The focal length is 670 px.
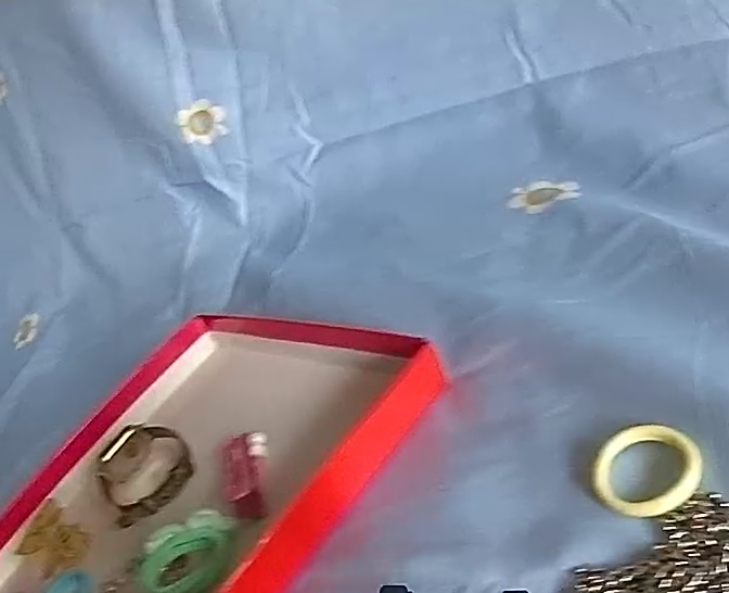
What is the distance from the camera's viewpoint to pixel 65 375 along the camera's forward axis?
1.894ft

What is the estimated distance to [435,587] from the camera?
222 millimetres

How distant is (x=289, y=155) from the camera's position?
566 millimetres

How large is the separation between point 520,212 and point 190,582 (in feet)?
0.934

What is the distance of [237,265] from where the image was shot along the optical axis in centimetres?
56.7

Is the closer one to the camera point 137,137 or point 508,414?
point 508,414

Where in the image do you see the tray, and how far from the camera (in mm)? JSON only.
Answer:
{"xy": [323, 488], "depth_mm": 264}

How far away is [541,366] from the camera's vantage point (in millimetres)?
286

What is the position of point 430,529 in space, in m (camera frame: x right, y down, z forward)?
(0.025, 0.090, 0.247)

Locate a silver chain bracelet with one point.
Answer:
(667, 576)

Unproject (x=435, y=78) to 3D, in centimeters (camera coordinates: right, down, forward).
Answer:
(5.2, -17.5, 51.2)

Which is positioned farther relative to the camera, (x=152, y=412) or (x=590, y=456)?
(x=152, y=412)

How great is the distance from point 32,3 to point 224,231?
378mm

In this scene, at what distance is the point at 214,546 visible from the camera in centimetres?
28.3

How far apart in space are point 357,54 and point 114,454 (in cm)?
36.8

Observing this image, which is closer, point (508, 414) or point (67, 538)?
point (508, 414)

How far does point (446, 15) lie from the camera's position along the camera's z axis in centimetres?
50.7

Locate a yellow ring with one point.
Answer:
[647, 470]

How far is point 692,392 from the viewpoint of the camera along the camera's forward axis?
23.0 cm

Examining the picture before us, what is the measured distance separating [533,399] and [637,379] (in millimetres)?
47
